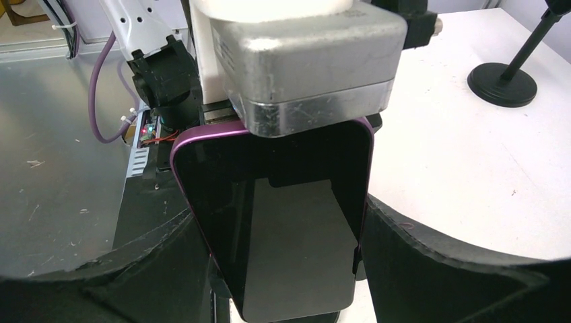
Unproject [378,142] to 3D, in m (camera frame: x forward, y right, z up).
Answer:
(0.474, 0.150, 0.034)

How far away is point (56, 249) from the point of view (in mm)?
375

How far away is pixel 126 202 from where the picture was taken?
0.414 meters

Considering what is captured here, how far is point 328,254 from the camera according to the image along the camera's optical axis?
134mm

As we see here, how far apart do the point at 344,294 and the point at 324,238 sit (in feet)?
0.151

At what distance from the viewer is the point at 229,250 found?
12.5cm

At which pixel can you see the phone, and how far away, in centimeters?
[269, 175], 10.6 centimeters

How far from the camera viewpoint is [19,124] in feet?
1.687

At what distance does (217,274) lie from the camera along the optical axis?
134 millimetres

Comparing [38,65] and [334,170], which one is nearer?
[334,170]

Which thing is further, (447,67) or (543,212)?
(447,67)

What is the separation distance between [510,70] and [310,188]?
616mm

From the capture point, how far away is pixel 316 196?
115 millimetres

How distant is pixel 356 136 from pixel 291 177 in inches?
1.10

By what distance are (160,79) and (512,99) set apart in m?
0.587

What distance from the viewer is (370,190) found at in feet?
1.376

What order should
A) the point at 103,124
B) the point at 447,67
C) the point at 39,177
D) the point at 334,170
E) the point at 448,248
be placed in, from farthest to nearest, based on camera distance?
1. the point at 447,67
2. the point at 103,124
3. the point at 39,177
4. the point at 334,170
5. the point at 448,248

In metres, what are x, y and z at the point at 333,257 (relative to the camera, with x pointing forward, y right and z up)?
(0.135, 0.022, -0.043)
